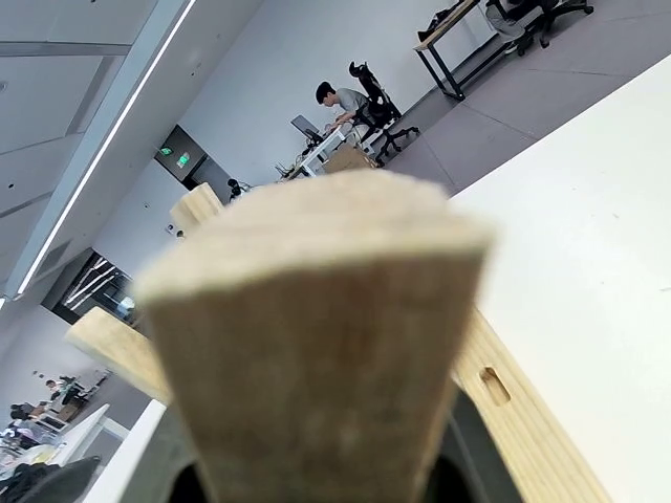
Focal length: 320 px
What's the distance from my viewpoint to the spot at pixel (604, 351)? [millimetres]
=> Around 187 mm.
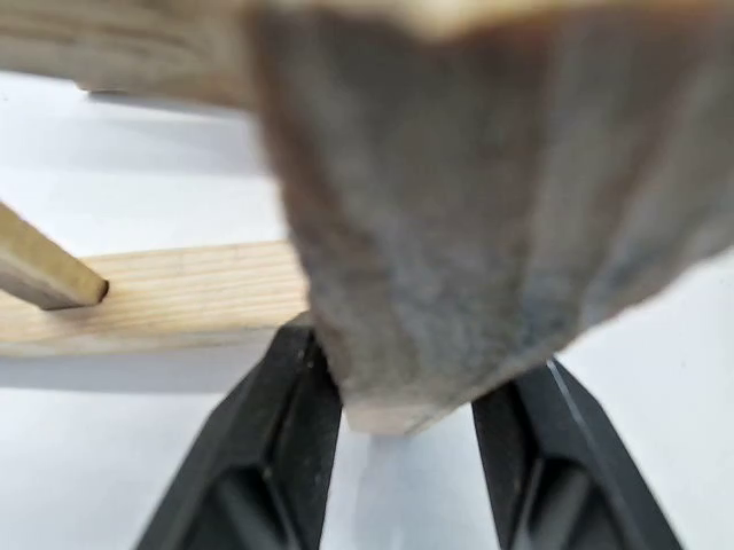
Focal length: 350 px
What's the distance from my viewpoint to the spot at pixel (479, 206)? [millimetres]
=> Around 41 mm.
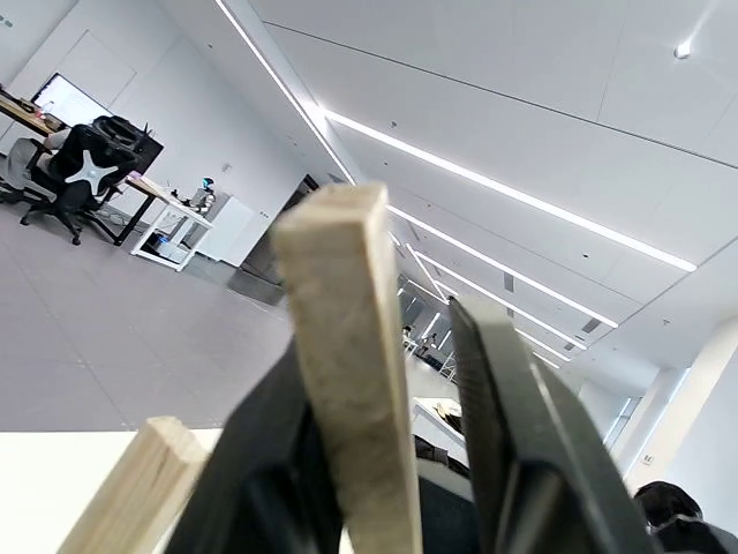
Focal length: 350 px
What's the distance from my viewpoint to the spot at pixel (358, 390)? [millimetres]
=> Around 61 mm.
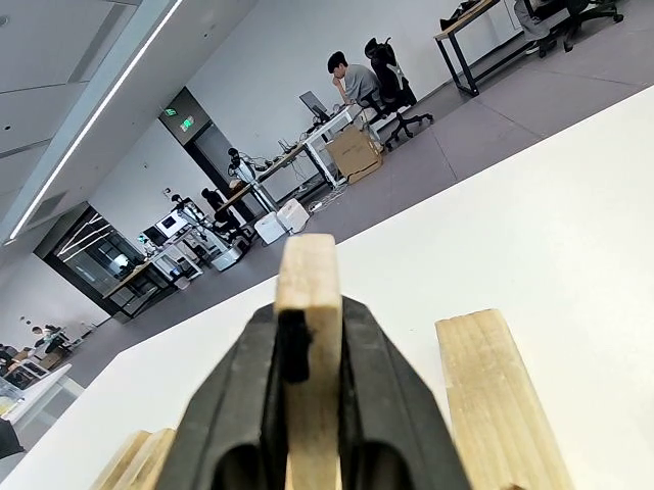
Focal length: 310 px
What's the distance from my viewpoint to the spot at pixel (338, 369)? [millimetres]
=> Around 68 mm.
